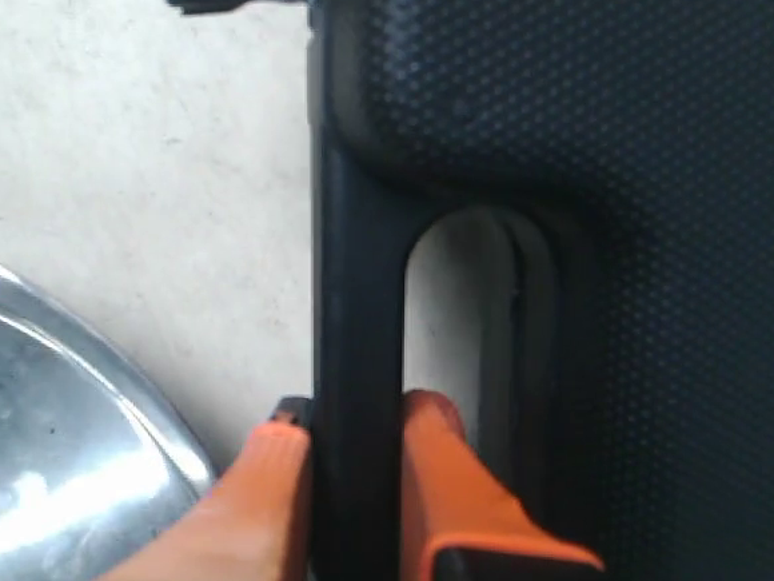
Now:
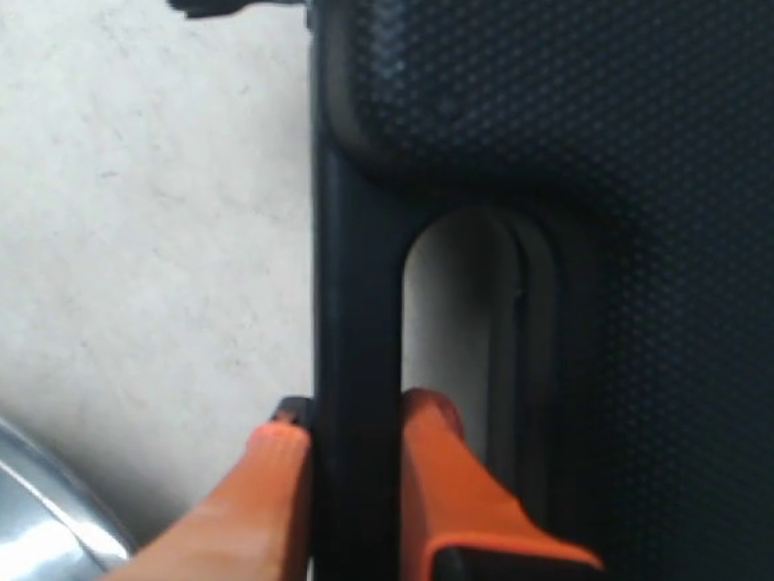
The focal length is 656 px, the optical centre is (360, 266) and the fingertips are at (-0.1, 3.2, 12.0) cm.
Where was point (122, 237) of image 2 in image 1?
[180, 199]
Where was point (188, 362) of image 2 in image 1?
[232, 318]
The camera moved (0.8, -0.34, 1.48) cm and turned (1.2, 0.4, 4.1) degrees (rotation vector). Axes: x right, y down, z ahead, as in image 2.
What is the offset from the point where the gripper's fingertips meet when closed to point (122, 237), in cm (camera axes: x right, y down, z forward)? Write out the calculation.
Same point in image 1: (180, 199)
Lens distortion: small
With the camera's turn undone = (180, 199) rotated by (-1.2, -0.4, -4.1) degrees = (172, 226)
Disparity in x = 172 - 122 = 50 px
Pixels from centre = 172 - 360 = -188 px
Depth = (focal length × move right - pixels from centre × move ahead) / disparity = (656 × 0.8 - (-188) × 1.48) / 50 = (524.8 - (-278.24)) / 50 = 803.04 / 50 = 16.1 cm
Right of the camera = (x - centre x) × depth / focal length = (122 - 360) × 16.1 / 656 = -5.8 cm
Down from the camera = (y - centre y) × depth / focal length = (237 - 266) × 16.1 / 656 = -0.7 cm
Offset = (right, down, depth) - fingertips = (-5.8, -0.7, 16.1) - (-0.1, 3.2, 12.0) = (-5.7, -3.9, 4.1) cm
Would the fingertips close on that exact spot? no
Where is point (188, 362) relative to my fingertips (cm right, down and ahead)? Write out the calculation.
Same point in image 1: (232, 318)
Lens distortion: small
With the camera's turn undone = (232, 318) rotated by (-1.2, -0.4, -4.1) degrees = (232, 341)
Disparity in x = 232 - 188 = 44 px
Pixels from centre = 232 - 360 = -128 px
Depth = (focal length × move right - pixels from centre × move ahead) / disparity = (656 × 0.8 - (-128) × 1.48) / 44 = (524.8 - (-189.44)) / 44 = 714.24 / 44 = 16.2 cm
Right of the camera = (x - centre x) × depth / focal length = (188 - 360) × 16.2 / 656 = -4.2 cm
Down from the camera = (y - centre y) × depth / focal length = (362 - 266) × 16.2 / 656 = 2.4 cm
Offset = (right, down, depth) - fingertips = (-4.2, 2.4, 16.2) - (-0.1, 3.2, 12.0) = (-4.1, -0.8, 4.2) cm
Would the fingertips close on that exact spot? no
